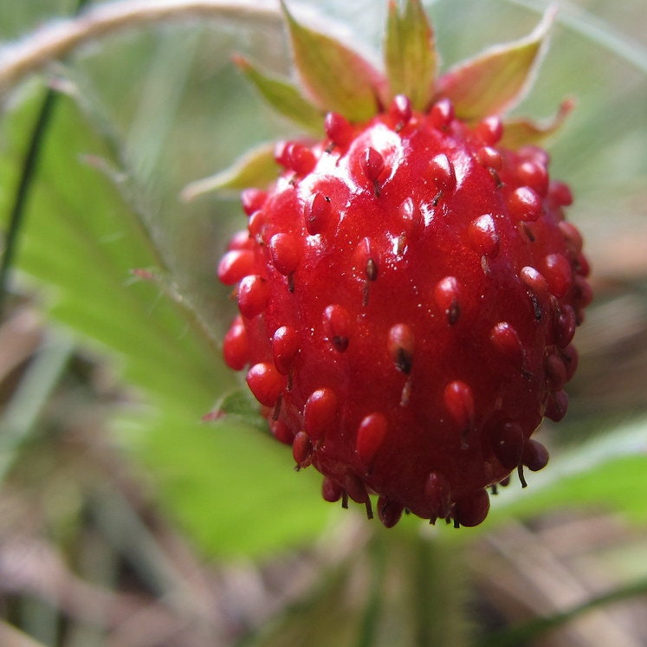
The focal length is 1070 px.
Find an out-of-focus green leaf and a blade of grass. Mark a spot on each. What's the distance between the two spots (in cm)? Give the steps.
Out-of-focus green leaf: at (150, 347), depth ≈ 4.6 cm
Blade of grass: at (3, 452), depth ≈ 5.2 cm
Difference across the image ≈ 0.9 cm
Depth difference = 5.2 - 4.6 = 0.6 cm
Straight-line distance = sqrt(difference across the image^2 + depth difference^2) = sqrt(0.9^2 + 0.6^2) = 1.1 cm
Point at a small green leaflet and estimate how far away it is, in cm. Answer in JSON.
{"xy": [410, 51], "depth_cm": 3.4}
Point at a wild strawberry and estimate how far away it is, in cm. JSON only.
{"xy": [405, 275], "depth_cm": 2.8}
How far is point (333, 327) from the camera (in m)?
0.028
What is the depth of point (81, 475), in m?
0.065
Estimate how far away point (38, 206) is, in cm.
4.6
